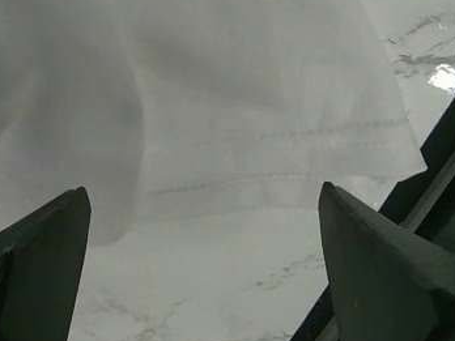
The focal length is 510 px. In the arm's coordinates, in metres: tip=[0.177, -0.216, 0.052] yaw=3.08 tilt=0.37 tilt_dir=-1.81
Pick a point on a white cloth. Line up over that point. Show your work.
White cloth: at (105, 4)
Spot straight below the gripper: (194, 125)
Gap right in the image ≈ -0.027 m
Gap up in the image ≈ 0.045 m
Image right, in the arm's axes = (cos(yaw), sin(yaw)) = (cos(3.08), sin(3.08)) = (-0.998, 0.062)
Image up, in the arm's axes = (-sin(yaw), cos(yaw)) = (-0.062, -0.998)
Move = gap right · image right + gap up · image up = -0.027 · (-0.998, 0.062) + 0.045 · (-0.062, -0.998) = (0.024, -0.047) m
New position = tip + move = (0.177, -0.216) + (0.024, -0.047) = (0.201, -0.263) m
Length of the move = √(0.024² + (-0.047)²) = 0.053 m
Lined up before the move (within 0.02 m)? 0.053 ≥ 0.02, so no
